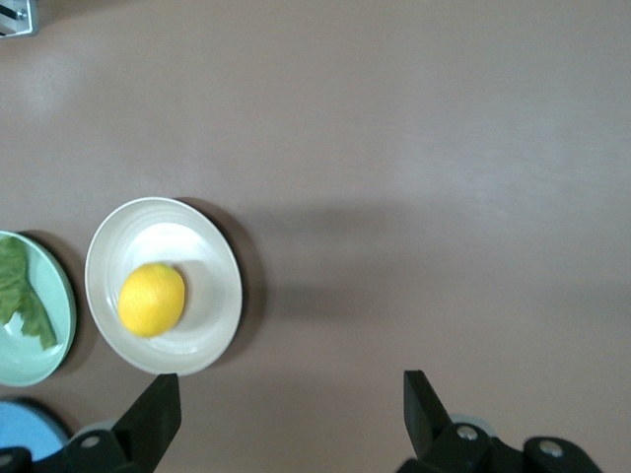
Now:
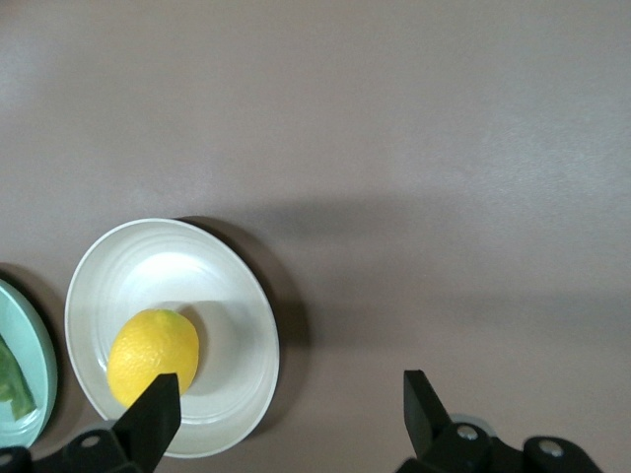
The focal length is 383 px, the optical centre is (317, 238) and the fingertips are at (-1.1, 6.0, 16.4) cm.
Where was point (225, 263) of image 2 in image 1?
[206, 232]
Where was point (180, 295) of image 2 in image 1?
[173, 254]
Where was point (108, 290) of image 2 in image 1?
[118, 251]
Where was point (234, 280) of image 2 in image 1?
[212, 245]
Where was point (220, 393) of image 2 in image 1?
[197, 330]
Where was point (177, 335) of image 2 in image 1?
[169, 281]
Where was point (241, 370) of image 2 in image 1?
[215, 312]
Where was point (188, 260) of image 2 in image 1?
[179, 229]
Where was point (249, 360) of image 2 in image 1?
[222, 305]
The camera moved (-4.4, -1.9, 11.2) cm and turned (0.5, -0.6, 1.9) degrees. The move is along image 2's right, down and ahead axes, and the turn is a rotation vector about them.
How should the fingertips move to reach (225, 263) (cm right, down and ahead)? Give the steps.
In image 1: (206, 232)
Lens distortion: small
Corrected for the turn = (206, 232) rotated by (-0.5, 0.6, -1.9) degrees = (210, 239)
Parallax in y = 239 − 263 = -24 px
Pixels from centre = 239 − 238 = 1 px
Depth = (focal length × move down − pixels from centre × move ahead) / parallax = (383 × (-1.9) − 1 × 11.2) / (-24) = (-727.7 − 11.2) / (-24) = -738.9 / (-24) = 30.8 cm
Right of the camera = (x − centre x) × depth / focal length = (225 − 317) × 30.8 / 383 = -7.4 cm
Down from the camera = (y − centre y) × depth / focal length = (263 − 238) × 30.8 / 383 = 2.0 cm
From the fingertips = (right, down, depth) − fingertips = (-7.4, 2.0, 30.8) − (-1.1, 6.0, 16.4) = (-6.3, -4.0, 14.4) cm
Would the fingertips close on that exact spot? no
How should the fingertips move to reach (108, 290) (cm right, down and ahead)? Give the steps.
In image 1: (118, 251)
Lens distortion: small
Corrected for the turn = (118, 251) rotated by (-0.5, 0.6, -1.9) degrees = (124, 261)
Parallax in y = 261 − 290 = -29 px
Pixels from centre = 261 − 238 = 23 px
Depth = (focal length × move down − pixels from centre × move ahead) / parallax = (383 × (-1.9) − 23 × 11.2) / (-29) = (-727.7 − 257.6) / (-29) = -985.3 / (-29) = 34.0 cm
Right of the camera ≈ -18.7 cm
Down from the camera ≈ 4.7 cm
From the fingertips = (right, down, depth) − fingertips = (-18.7, 4.7, 34.0) − (-1.1, 6.0, 16.4) = (-17.6, -1.3, 17.6) cm
Would the fingertips close on that exact spot? no
